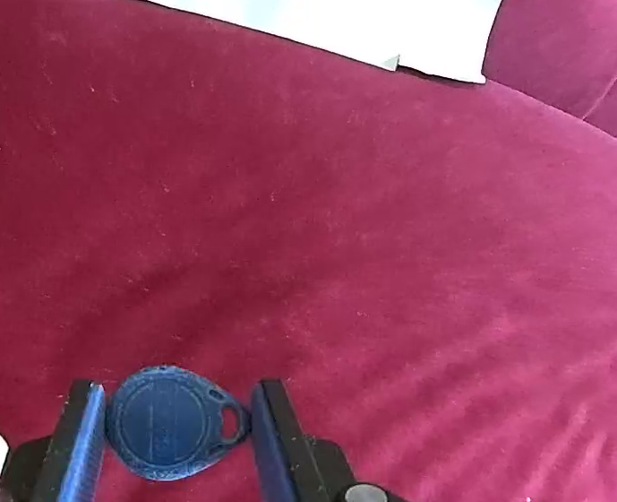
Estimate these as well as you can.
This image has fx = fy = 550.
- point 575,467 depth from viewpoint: 24cm
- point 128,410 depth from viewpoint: 12cm
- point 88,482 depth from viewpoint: 8cm
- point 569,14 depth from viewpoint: 34cm
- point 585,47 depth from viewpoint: 36cm
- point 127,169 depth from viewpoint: 25cm
